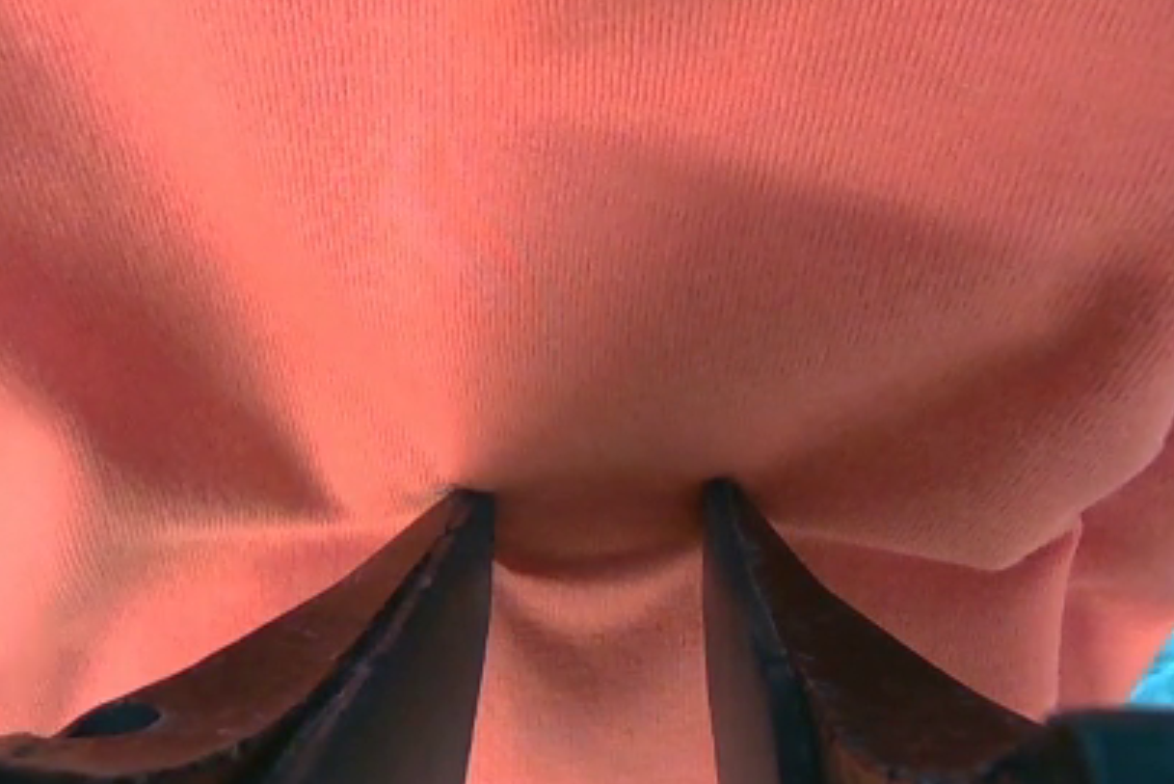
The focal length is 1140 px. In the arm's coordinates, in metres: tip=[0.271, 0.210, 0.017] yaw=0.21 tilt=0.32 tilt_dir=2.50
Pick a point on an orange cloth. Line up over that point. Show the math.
Orange cloth: pixel (258, 120)
Where the gripper would land: (592, 514)
Error right in the picture: about -0.029 m
Error up in the picture: about 0.058 m
Picture right, in the arm's axes = (cos(yaw), sin(yaw)) = (cos(0.21), sin(0.21)) = (0.978, 0.208)
Picture up, in the arm's axes = (-sin(yaw), cos(yaw)) = (-0.208, 0.978)
Move = error right * picture right + error up * picture up = -0.029 * (0.978, 0.208) + 0.058 * (-0.208, 0.978) = (-0.040, 0.051) m
Target = tip + move = (0.271, 0.210) + (-0.040, 0.051) = (0.231, 0.261) m
Length of the move = sqrt((-0.040)^2 + 0.051^2) = 0.065 m
Lined up before the move (within 0.02 m)? 0.065 >= 0.02, so no
